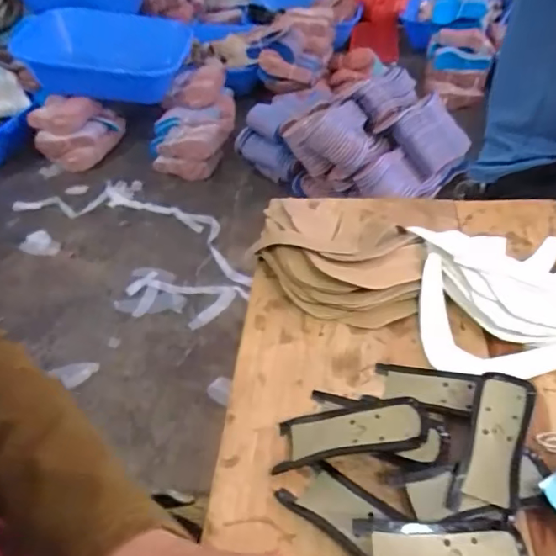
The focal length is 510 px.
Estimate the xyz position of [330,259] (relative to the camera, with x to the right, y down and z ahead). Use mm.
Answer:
(53, -19, 515)

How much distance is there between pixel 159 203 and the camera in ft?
6.031

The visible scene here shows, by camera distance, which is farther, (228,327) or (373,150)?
(373,150)

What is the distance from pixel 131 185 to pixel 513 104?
1.404 m

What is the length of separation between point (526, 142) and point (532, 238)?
0.365 metres

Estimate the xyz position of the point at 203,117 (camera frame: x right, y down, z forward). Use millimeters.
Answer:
(-283, -611, 1975)

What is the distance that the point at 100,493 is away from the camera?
0.800ft

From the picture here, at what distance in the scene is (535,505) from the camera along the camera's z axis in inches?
14.19

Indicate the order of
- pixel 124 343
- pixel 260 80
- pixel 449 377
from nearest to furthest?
pixel 449 377
pixel 124 343
pixel 260 80

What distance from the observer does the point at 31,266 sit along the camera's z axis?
1687 mm

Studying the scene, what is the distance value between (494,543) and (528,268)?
0.277m

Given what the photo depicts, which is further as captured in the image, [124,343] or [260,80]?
[260,80]

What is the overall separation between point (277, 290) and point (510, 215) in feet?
0.993

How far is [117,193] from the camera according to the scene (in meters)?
1.885

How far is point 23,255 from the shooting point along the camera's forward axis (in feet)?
5.594

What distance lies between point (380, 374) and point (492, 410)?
0.328ft

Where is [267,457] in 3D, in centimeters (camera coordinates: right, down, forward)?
(-0.8, 14.4, 41.5)

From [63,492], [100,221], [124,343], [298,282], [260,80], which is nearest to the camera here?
[63,492]

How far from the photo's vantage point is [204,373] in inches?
52.43

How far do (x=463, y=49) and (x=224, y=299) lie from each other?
172.6 cm

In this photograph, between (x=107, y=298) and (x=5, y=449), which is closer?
(x=5, y=449)

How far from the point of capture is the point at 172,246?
176.5cm

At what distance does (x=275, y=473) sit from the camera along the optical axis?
40.4 centimetres
